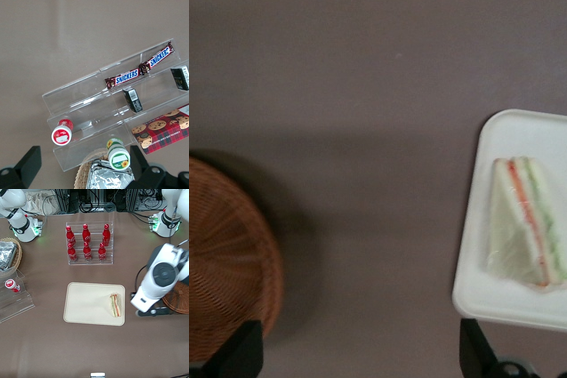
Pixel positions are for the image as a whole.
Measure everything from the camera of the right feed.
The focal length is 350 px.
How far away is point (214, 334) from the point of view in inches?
18.78

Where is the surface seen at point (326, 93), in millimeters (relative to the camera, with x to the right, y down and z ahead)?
(-59, -111, 408)

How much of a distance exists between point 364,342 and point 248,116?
1.092 ft

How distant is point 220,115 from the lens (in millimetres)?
434

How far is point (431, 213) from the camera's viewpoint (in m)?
0.42

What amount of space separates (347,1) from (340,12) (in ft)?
0.05

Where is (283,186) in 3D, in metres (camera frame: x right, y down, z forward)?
(-0.116, -0.003, 0.442)

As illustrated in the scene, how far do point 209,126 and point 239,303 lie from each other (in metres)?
0.23

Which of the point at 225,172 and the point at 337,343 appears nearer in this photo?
the point at 225,172

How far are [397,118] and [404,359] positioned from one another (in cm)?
32.7

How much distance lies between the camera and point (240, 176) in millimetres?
447

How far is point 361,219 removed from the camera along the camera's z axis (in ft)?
1.44

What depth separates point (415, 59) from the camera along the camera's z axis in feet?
1.26

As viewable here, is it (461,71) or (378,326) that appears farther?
(378,326)

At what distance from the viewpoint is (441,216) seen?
1.380 feet

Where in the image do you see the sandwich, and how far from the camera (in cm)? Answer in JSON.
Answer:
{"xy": [528, 226], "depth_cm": 38.9}

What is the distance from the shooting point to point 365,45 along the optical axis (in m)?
0.39

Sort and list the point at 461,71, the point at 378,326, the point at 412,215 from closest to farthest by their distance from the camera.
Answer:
the point at 461,71
the point at 412,215
the point at 378,326
